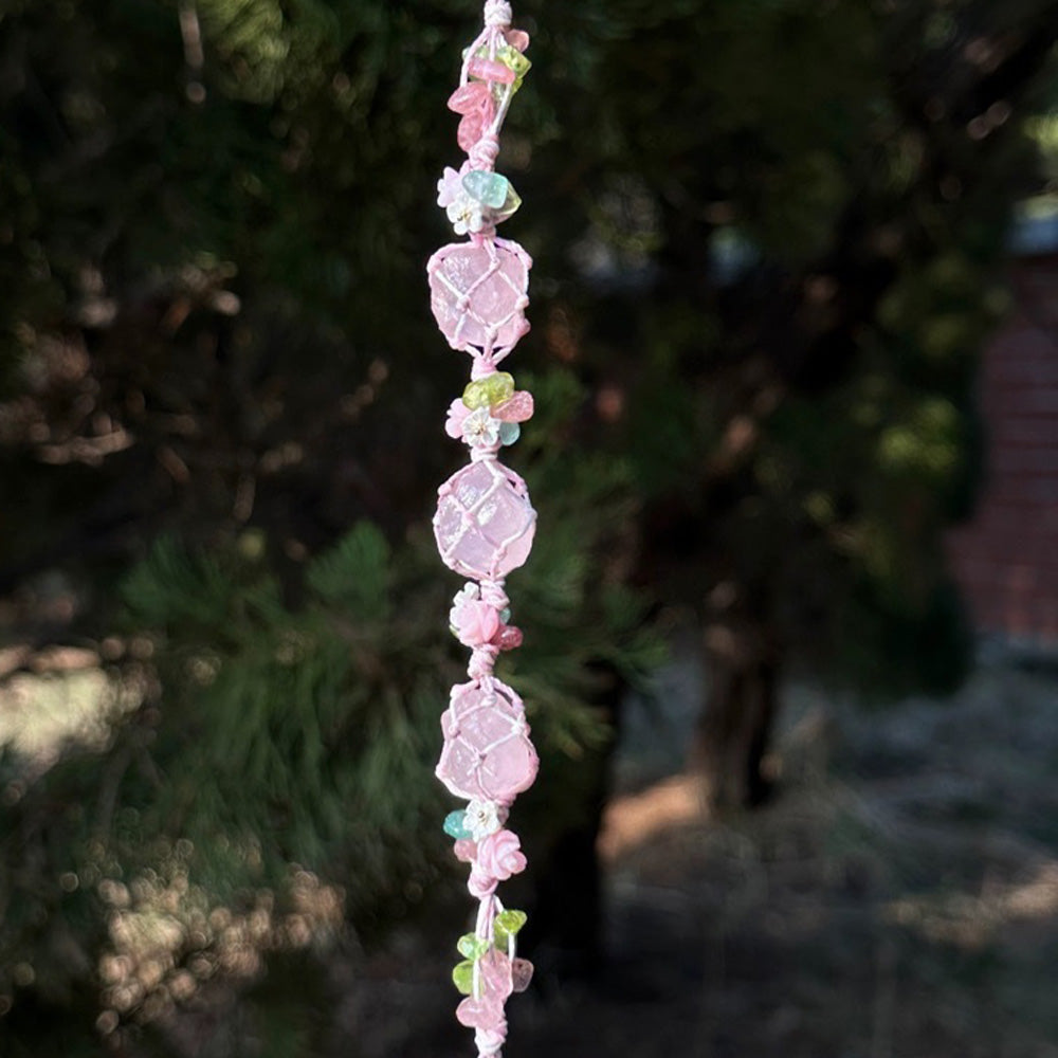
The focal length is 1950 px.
The wrapped rose quartz located at <480, 294> lies at a distance from the point at <389, 43> of about 6 inches.
The point at <407, 807> lies at a distance from the pink gemstone chip located at <486, 744> of about 6 inches.
The photo places the wrapped rose quartz located at <480, 294> at a depth of 12 inches.
In camera coordinates, the point at <498, 506> has a depth of 12 inches.
